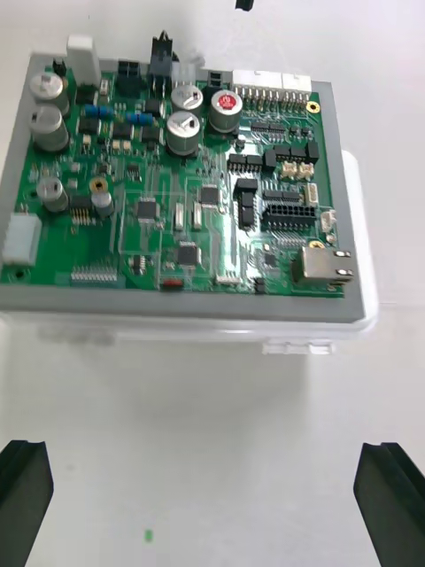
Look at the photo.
Question: Camera-to-board at pixel <178, 178> range in cm? Answer in JSON.
Answer: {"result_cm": 19.1}

Question: Calculate the distance from the board at pixel <178, 178> to the spot at pixel <19, 176>. Measure in cm. Answer in JSON.
Answer: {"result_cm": 8.3}

Question: Which one is more in the foreground, the spot at pixel <83, 203> or the spot at pixel <101, 322>? Answer in JSON.
Answer: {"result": "spot at pixel <83, 203>"}

Question: Find the distance between the spot at pixel <92, 60> and the camera. Measure in cm. Answer in JSON.
Answer: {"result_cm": 18.9}

Question: The spot at pixel <90, 75> — depth in cm? Answer in JSON.
Answer: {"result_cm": 19.8}

